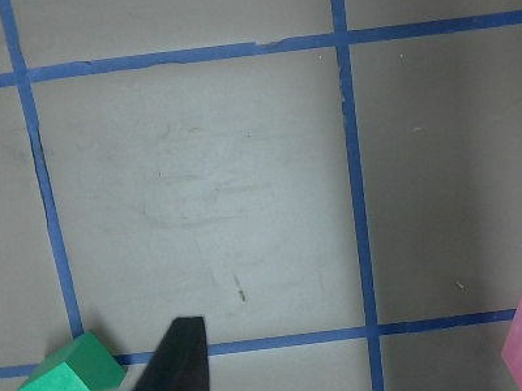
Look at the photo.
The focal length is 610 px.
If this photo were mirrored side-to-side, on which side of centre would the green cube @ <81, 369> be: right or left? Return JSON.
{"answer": "right"}
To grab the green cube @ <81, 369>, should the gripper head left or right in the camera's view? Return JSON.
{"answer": "left"}
